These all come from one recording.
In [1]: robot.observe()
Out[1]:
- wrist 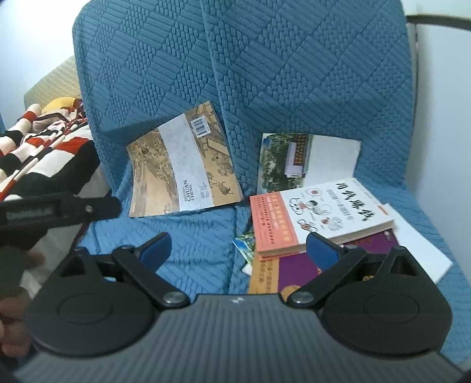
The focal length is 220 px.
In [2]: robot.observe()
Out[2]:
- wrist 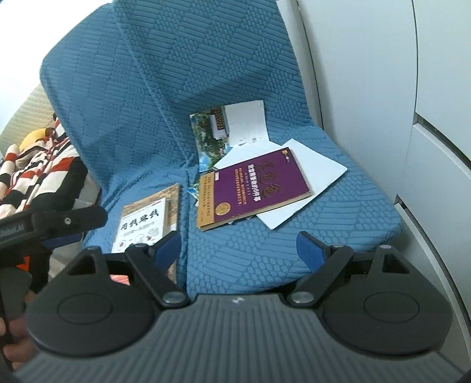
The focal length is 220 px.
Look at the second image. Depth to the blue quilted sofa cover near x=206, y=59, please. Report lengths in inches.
16.8
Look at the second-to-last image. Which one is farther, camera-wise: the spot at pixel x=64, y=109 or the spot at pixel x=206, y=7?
spot at pixel x=64, y=109
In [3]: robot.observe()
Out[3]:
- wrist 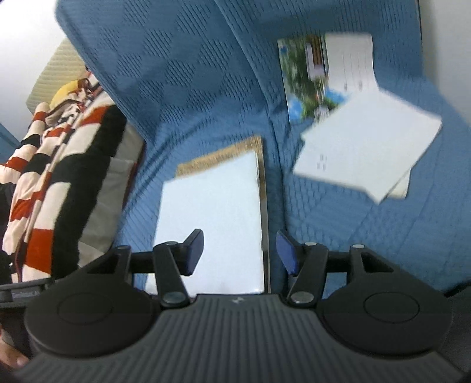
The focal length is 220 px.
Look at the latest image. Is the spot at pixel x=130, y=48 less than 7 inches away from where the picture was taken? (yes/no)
no
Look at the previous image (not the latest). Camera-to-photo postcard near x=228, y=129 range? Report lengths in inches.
21.2
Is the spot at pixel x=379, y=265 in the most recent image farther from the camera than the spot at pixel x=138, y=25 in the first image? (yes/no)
no
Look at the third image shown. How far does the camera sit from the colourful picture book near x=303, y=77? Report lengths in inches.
13.7
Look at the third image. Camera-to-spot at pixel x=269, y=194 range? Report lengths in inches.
12.1
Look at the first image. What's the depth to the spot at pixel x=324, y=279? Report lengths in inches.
2.6
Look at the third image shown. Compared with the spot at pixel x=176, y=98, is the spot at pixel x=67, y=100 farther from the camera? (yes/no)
yes
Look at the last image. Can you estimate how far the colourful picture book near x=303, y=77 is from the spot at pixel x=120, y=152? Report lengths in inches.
17.7
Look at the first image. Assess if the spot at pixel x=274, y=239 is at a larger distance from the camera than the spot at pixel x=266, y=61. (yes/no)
no
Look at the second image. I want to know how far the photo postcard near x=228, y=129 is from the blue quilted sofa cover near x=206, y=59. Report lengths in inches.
7.3
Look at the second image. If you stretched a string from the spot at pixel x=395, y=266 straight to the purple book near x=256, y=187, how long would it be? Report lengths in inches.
13.3
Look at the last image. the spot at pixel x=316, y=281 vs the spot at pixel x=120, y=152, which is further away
spot at pixel x=120, y=152
